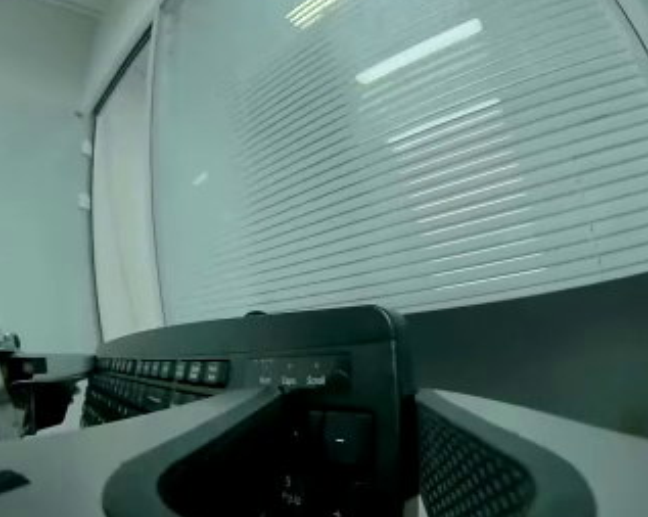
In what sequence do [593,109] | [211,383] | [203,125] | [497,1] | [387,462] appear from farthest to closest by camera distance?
[203,125] → [497,1] → [593,109] → [211,383] → [387,462]

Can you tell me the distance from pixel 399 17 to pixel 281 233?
1.515ft

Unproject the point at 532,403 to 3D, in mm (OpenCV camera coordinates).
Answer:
(245, 181, 311)

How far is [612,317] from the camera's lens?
0.253 meters

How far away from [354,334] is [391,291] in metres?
0.385

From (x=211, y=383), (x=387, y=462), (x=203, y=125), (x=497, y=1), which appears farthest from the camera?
(x=203, y=125)

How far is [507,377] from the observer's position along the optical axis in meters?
0.328

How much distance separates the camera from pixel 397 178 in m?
0.462

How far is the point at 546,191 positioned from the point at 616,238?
0.351ft

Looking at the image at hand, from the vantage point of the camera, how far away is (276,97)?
613 millimetres

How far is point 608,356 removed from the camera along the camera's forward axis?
0.841 ft

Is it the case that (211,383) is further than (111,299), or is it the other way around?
(111,299)

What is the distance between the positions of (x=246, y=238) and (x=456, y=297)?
1.483 ft

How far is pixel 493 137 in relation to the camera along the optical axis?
36.8 centimetres

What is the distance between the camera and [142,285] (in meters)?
1.143

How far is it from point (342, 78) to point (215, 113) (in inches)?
15.61

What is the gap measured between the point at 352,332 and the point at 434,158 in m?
0.391

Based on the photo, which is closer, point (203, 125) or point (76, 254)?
point (203, 125)

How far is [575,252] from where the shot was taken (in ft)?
1.041

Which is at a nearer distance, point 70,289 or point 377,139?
point 377,139

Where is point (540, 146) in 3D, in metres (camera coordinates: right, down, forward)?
(0.282, -0.144, 0.331)

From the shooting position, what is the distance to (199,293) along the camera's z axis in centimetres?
78.7

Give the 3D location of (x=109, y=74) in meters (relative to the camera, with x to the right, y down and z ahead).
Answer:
(-1.126, -0.909, 1.277)
